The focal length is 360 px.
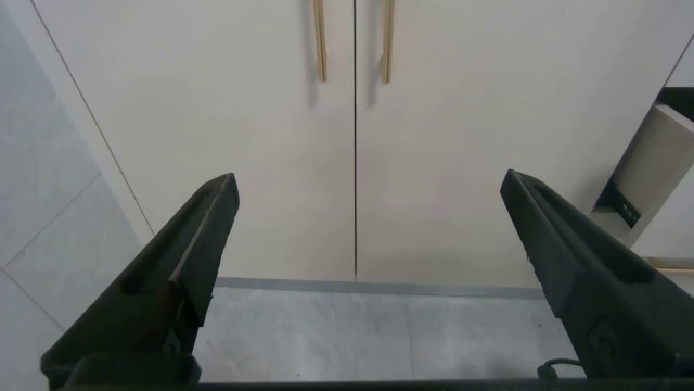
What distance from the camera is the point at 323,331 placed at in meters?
0.790

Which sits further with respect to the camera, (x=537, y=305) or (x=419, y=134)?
(x=537, y=305)

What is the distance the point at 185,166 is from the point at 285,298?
422 mm

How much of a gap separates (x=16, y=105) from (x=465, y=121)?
57.8 centimetres

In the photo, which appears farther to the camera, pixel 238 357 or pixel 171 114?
pixel 238 357

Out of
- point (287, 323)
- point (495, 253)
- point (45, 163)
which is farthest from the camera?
point (287, 323)

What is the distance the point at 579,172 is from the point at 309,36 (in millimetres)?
440

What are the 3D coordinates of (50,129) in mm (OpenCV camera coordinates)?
(-406, -95, 478)

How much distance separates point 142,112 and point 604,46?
61.3 cm

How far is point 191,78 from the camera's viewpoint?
474mm

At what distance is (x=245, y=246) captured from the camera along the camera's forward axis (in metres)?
0.678

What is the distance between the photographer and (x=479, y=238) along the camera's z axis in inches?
24.97

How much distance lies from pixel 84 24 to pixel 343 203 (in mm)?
425

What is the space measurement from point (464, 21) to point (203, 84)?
342mm

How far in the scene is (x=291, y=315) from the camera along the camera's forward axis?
0.819 metres

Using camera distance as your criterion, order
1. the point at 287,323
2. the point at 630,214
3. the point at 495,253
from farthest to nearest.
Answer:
1. the point at 287,323
2. the point at 495,253
3. the point at 630,214

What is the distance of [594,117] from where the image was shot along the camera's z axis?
0.478 m

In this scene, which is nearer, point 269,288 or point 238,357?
point 238,357

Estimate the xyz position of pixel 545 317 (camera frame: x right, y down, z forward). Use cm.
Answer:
(45.2, 26.9, 80.4)

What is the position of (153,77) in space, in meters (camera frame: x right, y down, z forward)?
(-0.263, -0.165, 0.475)

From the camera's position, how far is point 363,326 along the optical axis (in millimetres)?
797

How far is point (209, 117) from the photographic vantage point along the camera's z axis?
0.509m

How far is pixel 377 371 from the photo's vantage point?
0.725 metres
